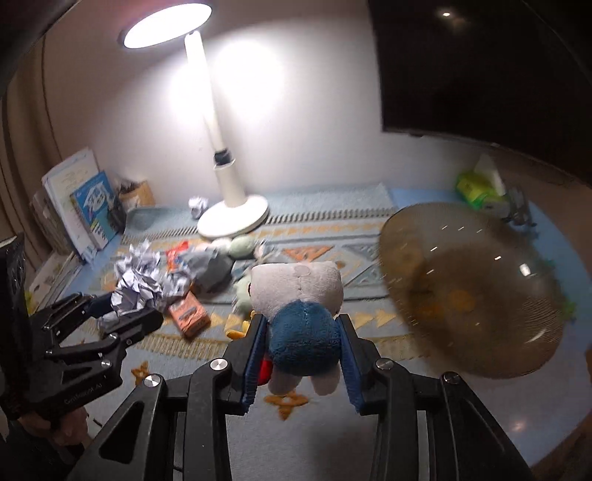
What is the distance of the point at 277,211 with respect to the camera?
45.7 centimetres

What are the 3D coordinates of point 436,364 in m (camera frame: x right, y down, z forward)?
(0.144, 0.106, 0.190)

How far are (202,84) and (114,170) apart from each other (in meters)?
0.41

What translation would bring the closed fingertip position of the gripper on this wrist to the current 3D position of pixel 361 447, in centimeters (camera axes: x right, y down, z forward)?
(5.4, 12.7, 1.8)

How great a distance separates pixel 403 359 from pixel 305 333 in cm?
16.4

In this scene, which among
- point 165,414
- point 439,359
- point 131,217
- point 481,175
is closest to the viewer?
point 165,414

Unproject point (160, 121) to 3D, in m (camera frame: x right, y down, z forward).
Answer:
(-0.328, -0.336, 0.394)

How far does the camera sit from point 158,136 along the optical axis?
41.9cm

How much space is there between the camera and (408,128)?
295 millimetres

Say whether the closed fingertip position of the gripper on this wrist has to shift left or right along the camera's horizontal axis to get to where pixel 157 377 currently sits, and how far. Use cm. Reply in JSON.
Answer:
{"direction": "left", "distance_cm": 5.2}

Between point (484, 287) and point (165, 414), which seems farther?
point (484, 287)

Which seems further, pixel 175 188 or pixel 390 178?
pixel 175 188

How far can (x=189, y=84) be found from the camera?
337 mm

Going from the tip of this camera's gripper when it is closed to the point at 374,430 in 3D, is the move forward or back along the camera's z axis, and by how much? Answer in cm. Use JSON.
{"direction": "forward", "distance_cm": 2.7}

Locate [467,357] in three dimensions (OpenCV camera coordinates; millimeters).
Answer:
(184, 104, 183)

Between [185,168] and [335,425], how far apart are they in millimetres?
580

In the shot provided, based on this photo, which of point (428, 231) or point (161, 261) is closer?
point (428, 231)

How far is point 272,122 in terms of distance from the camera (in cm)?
40.3

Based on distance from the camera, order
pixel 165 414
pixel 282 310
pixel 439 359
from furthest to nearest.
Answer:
pixel 439 359, pixel 282 310, pixel 165 414

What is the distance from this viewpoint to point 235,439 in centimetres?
16.5

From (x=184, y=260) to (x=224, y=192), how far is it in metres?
0.21

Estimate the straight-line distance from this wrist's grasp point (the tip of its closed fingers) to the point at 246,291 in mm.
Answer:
155

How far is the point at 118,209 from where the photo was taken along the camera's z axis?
487 mm

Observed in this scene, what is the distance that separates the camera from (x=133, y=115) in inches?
14.72

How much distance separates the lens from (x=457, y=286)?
25.4 cm

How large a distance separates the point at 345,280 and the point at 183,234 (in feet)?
1.19

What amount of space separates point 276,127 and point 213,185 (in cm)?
20.9
